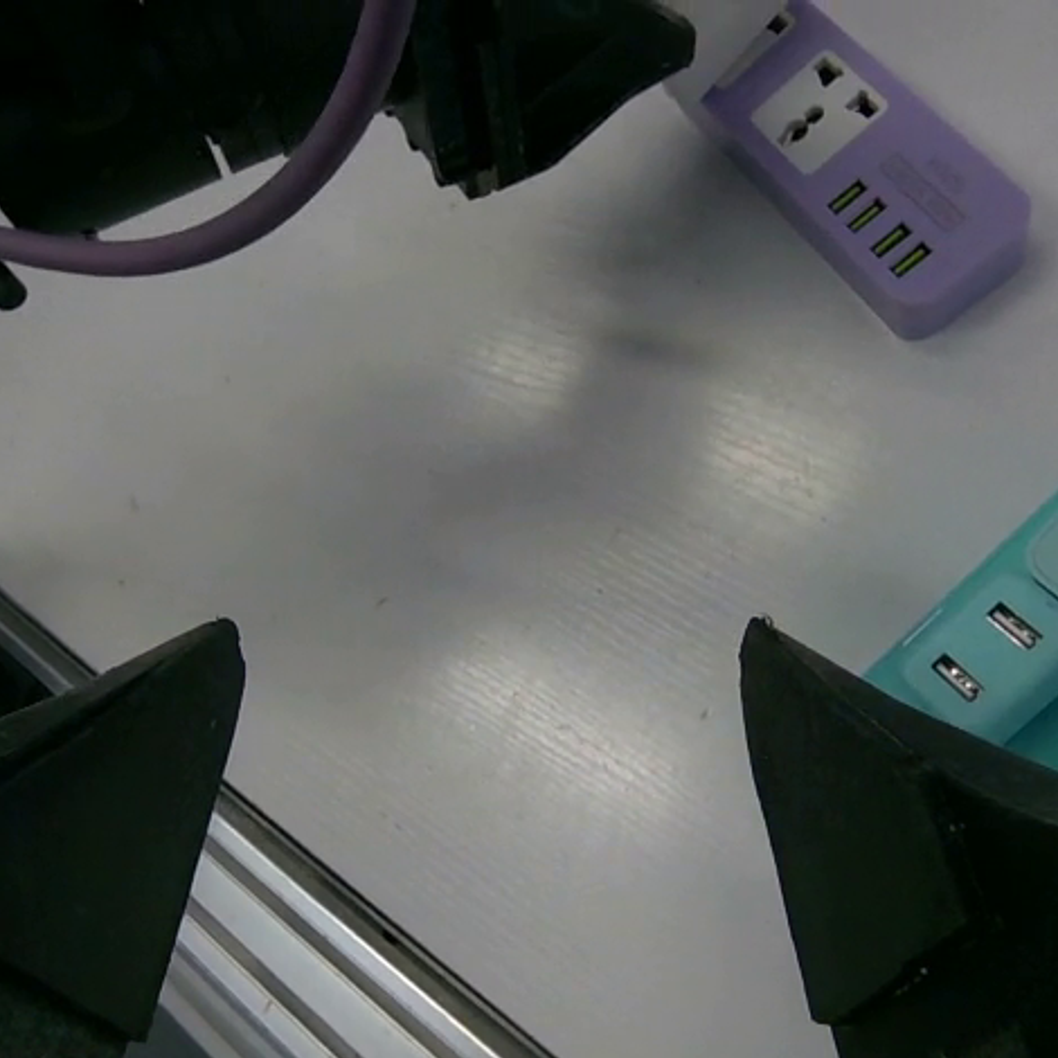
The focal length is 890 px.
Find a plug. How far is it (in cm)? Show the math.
Pixel: (991, 658)
Edge pixels: (952, 607), (1041, 708)
Size in the image = √((1041 − 952)² + (708 − 607)²) = 135 px
Physical size ≈ 3.1 cm
Depth = focal length × physical size ÷ size in the image = 890 × 3.1 ÷ 135 = 20.4 cm
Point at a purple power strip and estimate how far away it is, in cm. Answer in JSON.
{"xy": [962, 214], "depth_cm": 27.5}
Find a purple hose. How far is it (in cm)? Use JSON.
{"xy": [377, 50], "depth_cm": 16.7}
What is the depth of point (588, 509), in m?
0.347
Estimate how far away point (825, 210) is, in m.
0.294
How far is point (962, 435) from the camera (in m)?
0.292
